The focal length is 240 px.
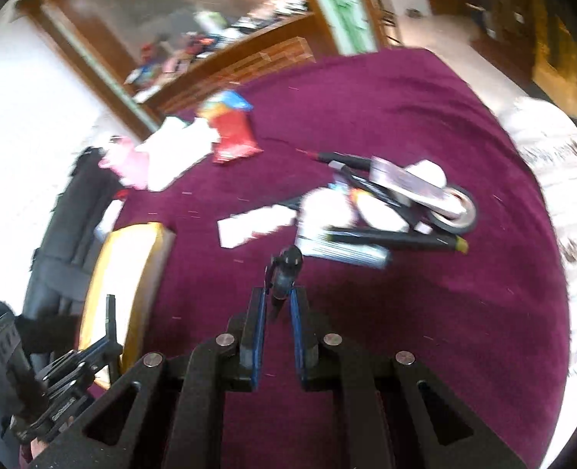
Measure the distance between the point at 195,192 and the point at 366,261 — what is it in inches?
13.34

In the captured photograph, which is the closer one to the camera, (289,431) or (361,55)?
(289,431)

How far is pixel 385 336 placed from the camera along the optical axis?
190 millimetres

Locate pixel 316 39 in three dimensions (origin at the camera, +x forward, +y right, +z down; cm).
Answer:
(84.5, 14.7, -93.6)

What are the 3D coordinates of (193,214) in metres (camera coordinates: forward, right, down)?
(0.388, -0.165, -0.035)

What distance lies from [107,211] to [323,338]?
1.505 m

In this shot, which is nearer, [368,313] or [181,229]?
[368,313]

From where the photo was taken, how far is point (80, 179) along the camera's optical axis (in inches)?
39.69

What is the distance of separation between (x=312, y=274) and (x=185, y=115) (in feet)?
2.299

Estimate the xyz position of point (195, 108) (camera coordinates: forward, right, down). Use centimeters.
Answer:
(65.6, -30.3, -41.4)

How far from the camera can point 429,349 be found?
166 millimetres

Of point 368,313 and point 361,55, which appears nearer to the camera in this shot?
point 368,313

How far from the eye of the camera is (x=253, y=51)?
888 millimetres

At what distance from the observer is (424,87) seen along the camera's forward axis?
0.325 meters

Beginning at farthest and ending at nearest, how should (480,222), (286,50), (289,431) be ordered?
(286,50), (480,222), (289,431)

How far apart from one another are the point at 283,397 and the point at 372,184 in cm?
24.4

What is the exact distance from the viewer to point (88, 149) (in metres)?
1.135

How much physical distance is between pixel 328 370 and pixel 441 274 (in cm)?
18.5

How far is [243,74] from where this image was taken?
999 mm

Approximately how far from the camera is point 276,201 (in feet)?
1.068

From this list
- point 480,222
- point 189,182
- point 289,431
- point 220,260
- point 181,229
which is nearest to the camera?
point 289,431

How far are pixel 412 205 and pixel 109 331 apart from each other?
331mm

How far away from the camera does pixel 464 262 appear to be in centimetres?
18.6
